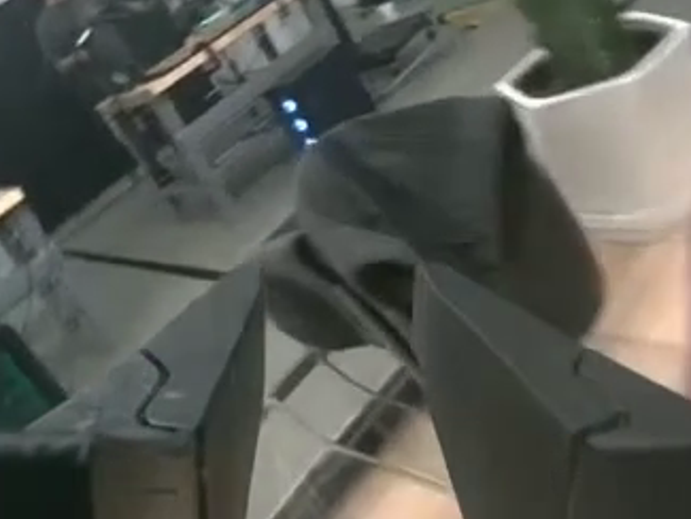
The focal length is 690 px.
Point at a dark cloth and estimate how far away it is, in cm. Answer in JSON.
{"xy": [426, 188], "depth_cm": 46.6}
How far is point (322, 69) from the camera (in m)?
3.650
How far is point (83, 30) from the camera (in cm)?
376.9
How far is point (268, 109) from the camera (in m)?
3.771
